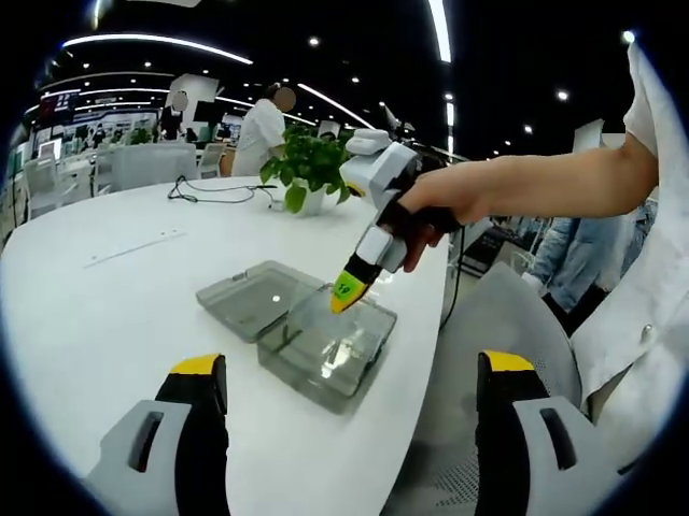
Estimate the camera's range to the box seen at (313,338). 0.284 m
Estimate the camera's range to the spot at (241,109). 4.185 m
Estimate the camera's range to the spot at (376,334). 0.316 m
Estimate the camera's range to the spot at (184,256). 0.350 m
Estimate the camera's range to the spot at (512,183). 0.166 m
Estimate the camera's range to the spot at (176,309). 0.240 m
